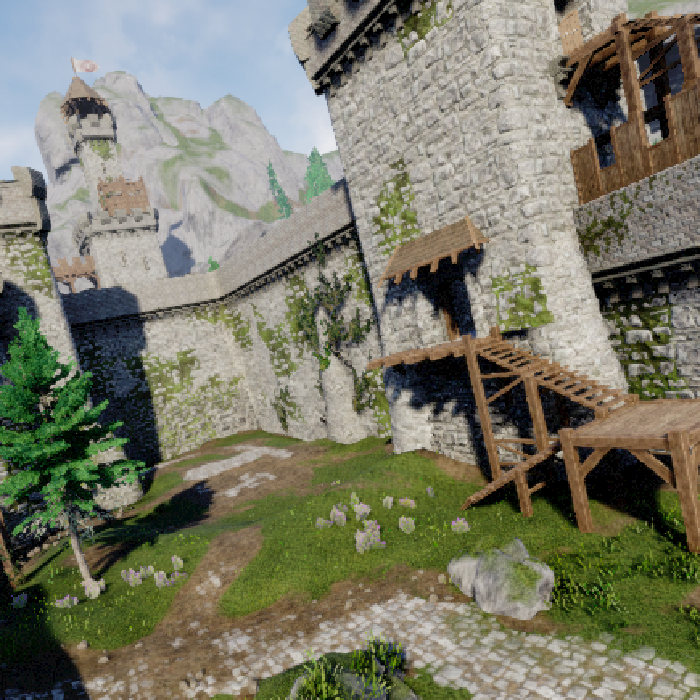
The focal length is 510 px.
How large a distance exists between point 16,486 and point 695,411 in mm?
22979

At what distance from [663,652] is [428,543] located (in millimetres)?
8259

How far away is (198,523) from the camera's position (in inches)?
997

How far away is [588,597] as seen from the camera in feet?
43.1

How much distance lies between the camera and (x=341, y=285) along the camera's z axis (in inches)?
1360

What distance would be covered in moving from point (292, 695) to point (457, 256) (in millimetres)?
17849

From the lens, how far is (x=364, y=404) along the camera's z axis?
35.0 meters

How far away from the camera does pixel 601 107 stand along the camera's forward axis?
75.8ft

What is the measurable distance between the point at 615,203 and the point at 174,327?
37.1 m

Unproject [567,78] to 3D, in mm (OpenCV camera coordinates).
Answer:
(8046, -10103, 21297)

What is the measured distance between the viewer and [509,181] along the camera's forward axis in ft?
66.8

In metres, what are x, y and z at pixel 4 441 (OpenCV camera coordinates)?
(-13.67, 3.64, 18.91)

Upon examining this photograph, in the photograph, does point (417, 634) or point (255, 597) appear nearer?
point (417, 634)

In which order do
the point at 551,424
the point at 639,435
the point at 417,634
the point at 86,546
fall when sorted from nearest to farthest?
the point at 417,634
the point at 639,435
the point at 551,424
the point at 86,546

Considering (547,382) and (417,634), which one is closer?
(417,634)

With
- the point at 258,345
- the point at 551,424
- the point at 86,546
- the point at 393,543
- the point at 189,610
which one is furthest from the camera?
the point at 258,345

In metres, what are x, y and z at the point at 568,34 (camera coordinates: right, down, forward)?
(9.00, -13.04, 23.83)

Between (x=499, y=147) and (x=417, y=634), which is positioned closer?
(x=417, y=634)

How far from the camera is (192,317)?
47.4 meters

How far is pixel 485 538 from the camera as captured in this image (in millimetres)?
15480

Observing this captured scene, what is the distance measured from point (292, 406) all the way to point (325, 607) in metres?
28.7

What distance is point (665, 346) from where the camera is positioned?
1942 centimetres

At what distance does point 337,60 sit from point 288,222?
12857mm
